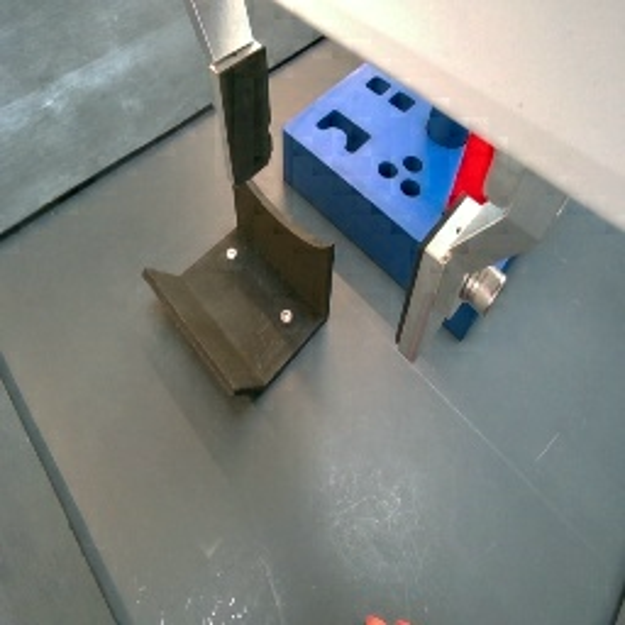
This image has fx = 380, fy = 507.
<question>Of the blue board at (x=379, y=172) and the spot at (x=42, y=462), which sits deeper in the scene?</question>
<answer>blue board at (x=379, y=172)</answer>
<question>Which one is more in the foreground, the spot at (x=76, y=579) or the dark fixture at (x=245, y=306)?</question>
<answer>spot at (x=76, y=579)</answer>
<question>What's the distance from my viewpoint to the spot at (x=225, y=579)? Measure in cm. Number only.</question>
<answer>25.1</answer>
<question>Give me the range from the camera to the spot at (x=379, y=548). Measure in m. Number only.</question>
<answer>0.262</answer>
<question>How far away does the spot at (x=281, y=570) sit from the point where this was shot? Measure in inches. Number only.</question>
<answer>10.0</answer>
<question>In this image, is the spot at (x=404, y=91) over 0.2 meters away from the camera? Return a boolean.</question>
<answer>true</answer>
